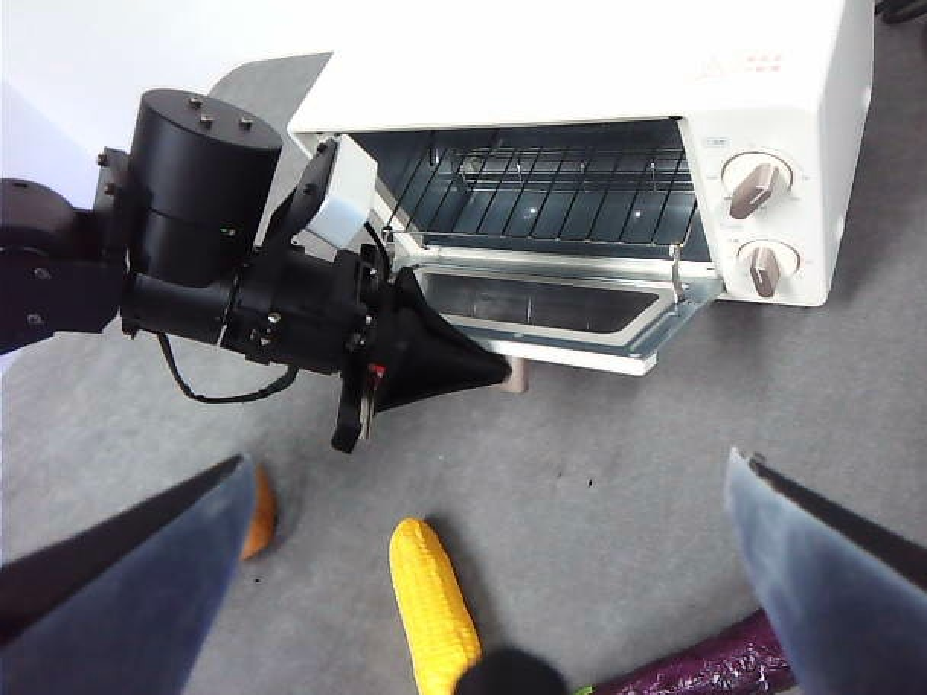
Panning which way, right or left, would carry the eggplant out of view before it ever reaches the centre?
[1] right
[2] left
[2] left
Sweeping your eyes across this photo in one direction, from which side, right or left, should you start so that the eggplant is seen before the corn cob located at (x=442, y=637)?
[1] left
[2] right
[2] right
